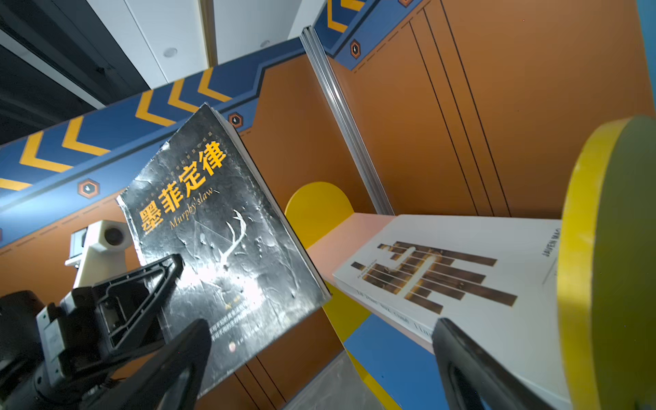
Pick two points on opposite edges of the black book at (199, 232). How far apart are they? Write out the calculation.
Physical size ≈ 21.4 cm
Edge pixels: (155, 155), (265, 347)
Size in the image = √((265 − 155)² + (347 − 155)²) = 221 px
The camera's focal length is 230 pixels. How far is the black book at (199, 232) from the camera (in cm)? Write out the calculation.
Depth = focal length × physical size / size in the image = 230 × 21.4 / 221 = 22.3 cm
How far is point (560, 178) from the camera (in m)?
0.404
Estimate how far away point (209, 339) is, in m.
0.096
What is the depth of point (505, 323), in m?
0.177
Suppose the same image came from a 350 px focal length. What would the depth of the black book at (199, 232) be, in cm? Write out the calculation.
Depth = focal length × physical size / size in the image = 350 × 21.4 / 221 = 33.9 cm
